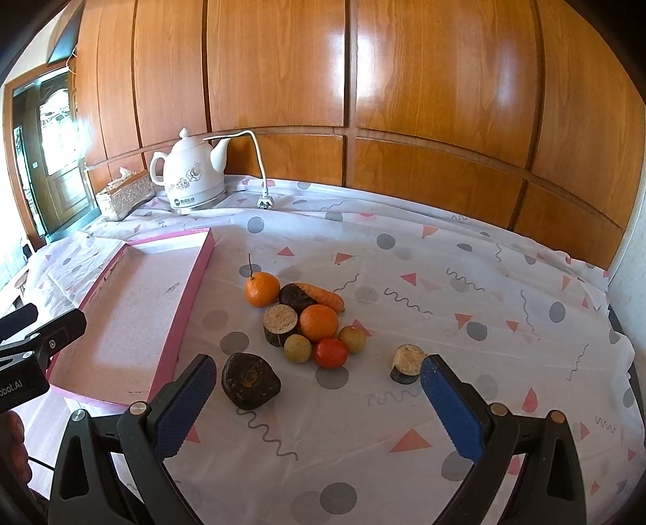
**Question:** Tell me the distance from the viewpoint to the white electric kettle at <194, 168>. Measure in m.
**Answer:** 0.451 meters from the camera.

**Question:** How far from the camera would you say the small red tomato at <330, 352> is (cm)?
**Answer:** About 21.7 centimeters from the camera.

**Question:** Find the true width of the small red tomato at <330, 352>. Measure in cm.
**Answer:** 3.1 centimeters wide.

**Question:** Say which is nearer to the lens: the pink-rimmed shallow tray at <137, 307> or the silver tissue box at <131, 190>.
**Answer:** The pink-rimmed shallow tray.

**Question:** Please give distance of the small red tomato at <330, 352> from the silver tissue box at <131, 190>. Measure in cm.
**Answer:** Around 72.5 centimeters, point to point.

